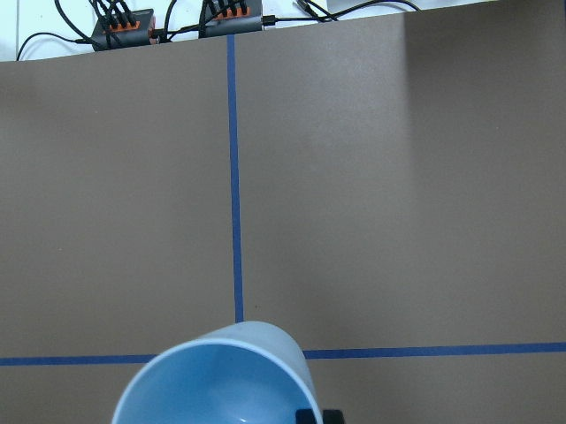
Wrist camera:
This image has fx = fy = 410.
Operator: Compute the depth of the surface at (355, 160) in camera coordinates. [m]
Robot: The surface at (355, 160) sits about 0.482 m away.
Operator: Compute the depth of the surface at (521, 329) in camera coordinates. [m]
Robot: The surface at (521, 329) sits about 0.441 m away.
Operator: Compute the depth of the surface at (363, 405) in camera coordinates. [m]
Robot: The surface at (363, 405) sits about 0.456 m away.
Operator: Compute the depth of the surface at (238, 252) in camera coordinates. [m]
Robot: The surface at (238, 252) sits about 0.491 m away.
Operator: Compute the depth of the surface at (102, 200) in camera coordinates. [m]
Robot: The surface at (102, 200) sits about 0.520 m away.
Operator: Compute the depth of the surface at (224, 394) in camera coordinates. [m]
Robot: The surface at (224, 394) sits about 0.232 m away.
